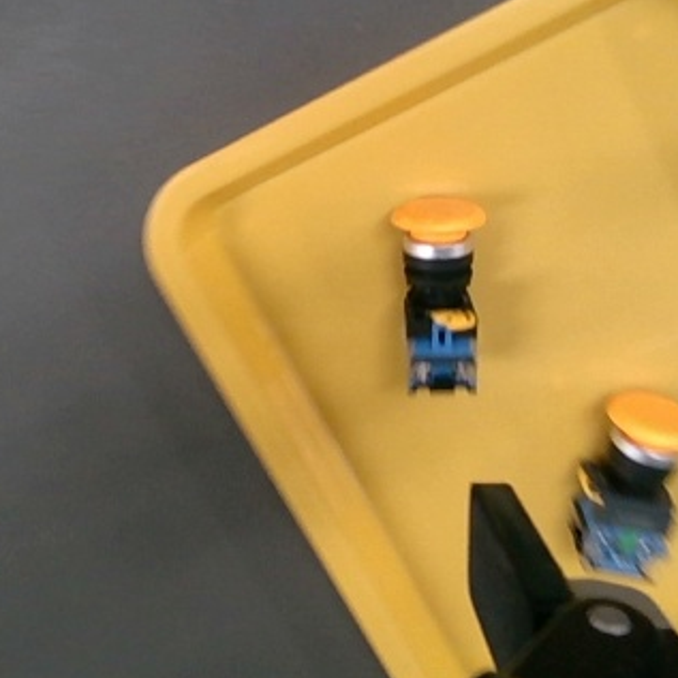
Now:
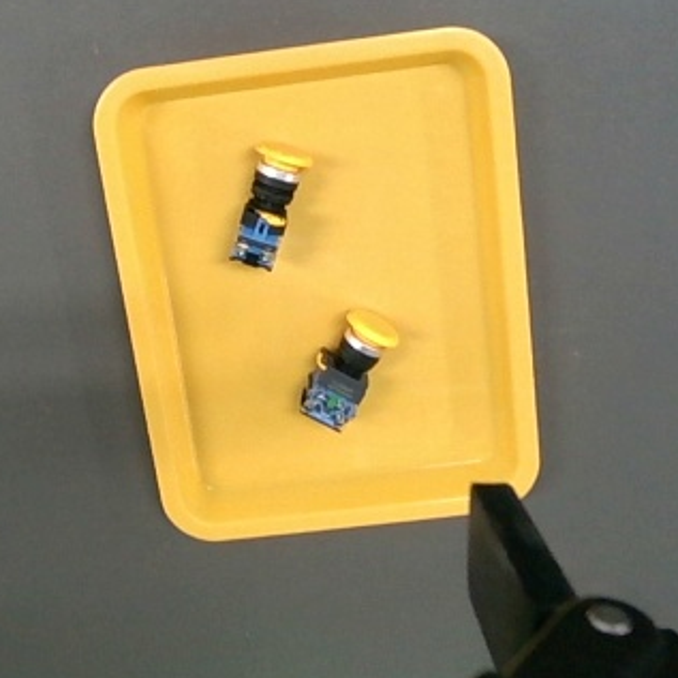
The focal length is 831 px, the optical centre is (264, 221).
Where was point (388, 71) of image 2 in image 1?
[553, 36]
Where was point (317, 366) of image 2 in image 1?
[584, 492]
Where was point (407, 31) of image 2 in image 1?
out of view
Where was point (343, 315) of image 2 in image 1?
[597, 405]
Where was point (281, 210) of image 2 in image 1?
[461, 300]
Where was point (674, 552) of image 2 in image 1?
out of view
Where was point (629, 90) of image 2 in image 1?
out of view
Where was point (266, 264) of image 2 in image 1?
[464, 382]
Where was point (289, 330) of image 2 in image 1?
[525, 448]
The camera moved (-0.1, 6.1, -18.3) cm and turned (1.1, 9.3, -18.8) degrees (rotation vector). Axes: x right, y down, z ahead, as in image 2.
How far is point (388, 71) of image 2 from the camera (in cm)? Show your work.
In image 1: (553, 36)
Lens distortion: small
With the camera's turn undone = (553, 36) rotated by (-1.1, -9.3, 18.8) degrees = (449, 137)
Parallax in y = 137 − 71 = 66 px
Pixels from centre = 137 − 221 = -84 px
Depth = (focal length × move down − pixels from centre × move ahead) ÷ parallax = (831 × 6.1 − (-84) × (-18.3)) ÷ 66 = (5069.1 − 1537.2) ÷ 66 = 3531.9 ÷ 66 = 53.5 cm
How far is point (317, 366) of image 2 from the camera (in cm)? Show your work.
In image 1: (584, 492)
Lens distortion: small
With the camera's turn undone = (584, 492) rotated by (-1.1, -9.3, 18.8) degrees = (339, 563)
Parallax in y = 563 − 366 = 197 px
Pixels from centre = 563 − 221 = 342 px
Depth = (focal length × move down − pixels from centre × move ahead) ÷ parallax = (831 × 6.1 − 342 × (-18.3)) ÷ 197 = (5069.1 − (-6258.6)) ÷ 197 = 11327.7 ÷ 197 = 57.5 cm
